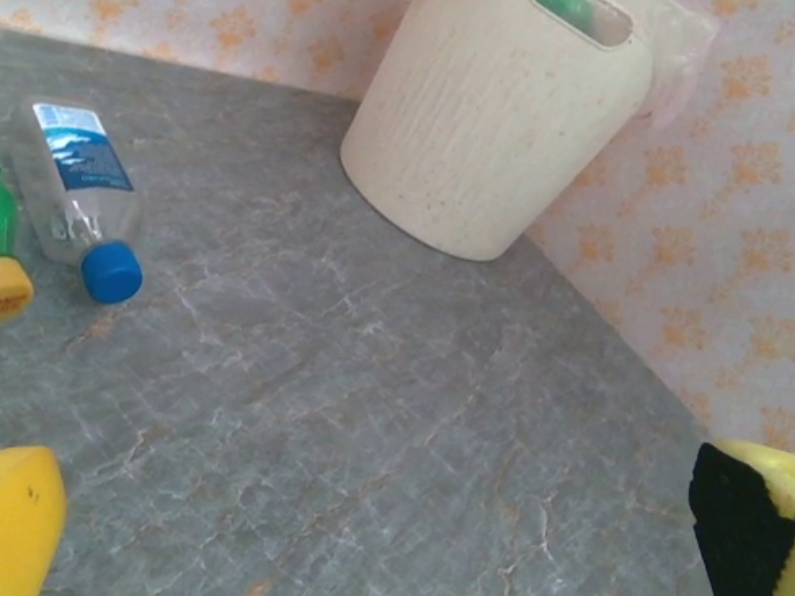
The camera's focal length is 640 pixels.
Estimate the blue cap's real width, not how big it looks in the image. Give it in cm. Write numbers in words. Three centimetres.
Calculate the distance from the blue label seen at [75, 139] to the blue cap seen at [113, 278]. Give it in cm. Write numbers in words. Ten centimetres.
